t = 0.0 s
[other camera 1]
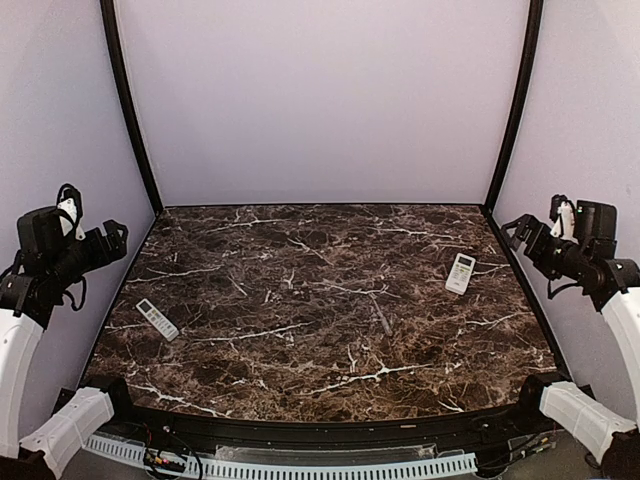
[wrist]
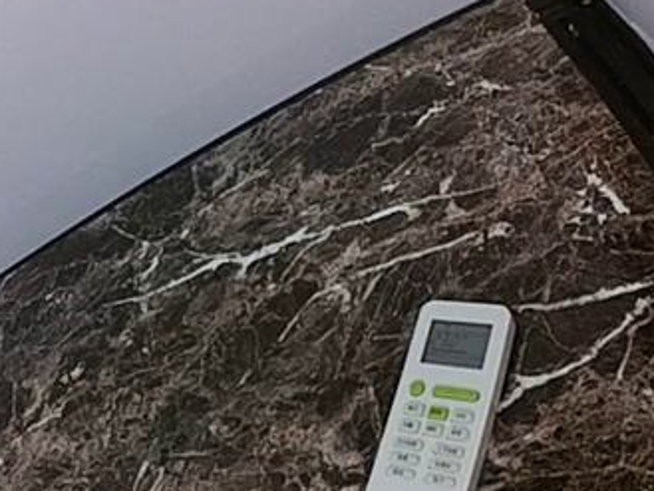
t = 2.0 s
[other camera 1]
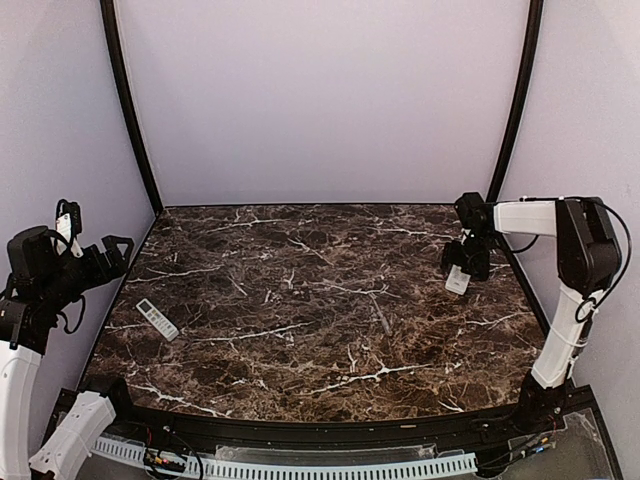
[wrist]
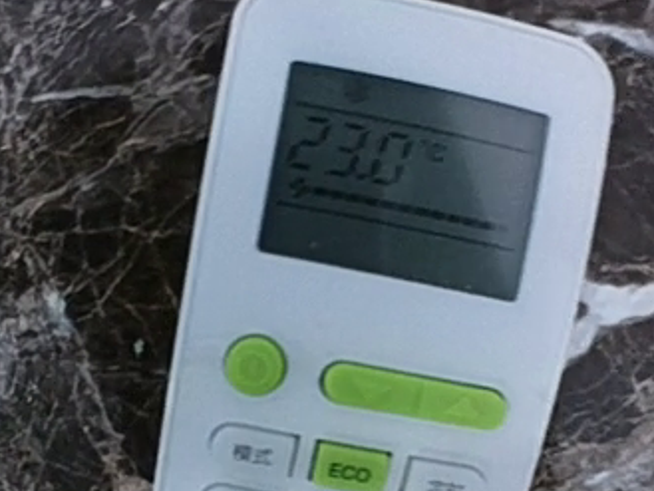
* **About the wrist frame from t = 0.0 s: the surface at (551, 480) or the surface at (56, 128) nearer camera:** the surface at (551, 480)
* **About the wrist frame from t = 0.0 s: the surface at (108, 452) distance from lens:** 45.9cm
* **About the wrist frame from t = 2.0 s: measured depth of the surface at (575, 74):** 9.1cm
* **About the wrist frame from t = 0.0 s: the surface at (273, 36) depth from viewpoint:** 56.7cm
